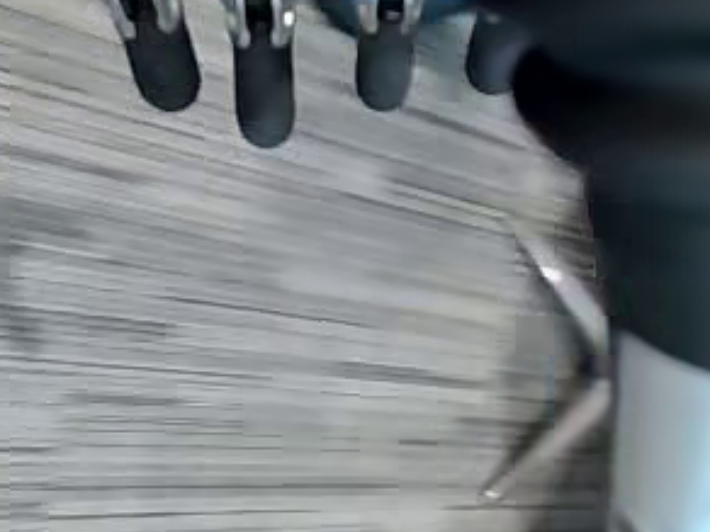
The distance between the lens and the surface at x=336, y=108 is 713 millimetres.
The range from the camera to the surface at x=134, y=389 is 606 millimetres.
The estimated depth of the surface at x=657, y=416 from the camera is 69 millimetres.
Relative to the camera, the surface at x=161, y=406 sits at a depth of 619 millimetres.
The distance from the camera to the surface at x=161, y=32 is 143 millimetres.
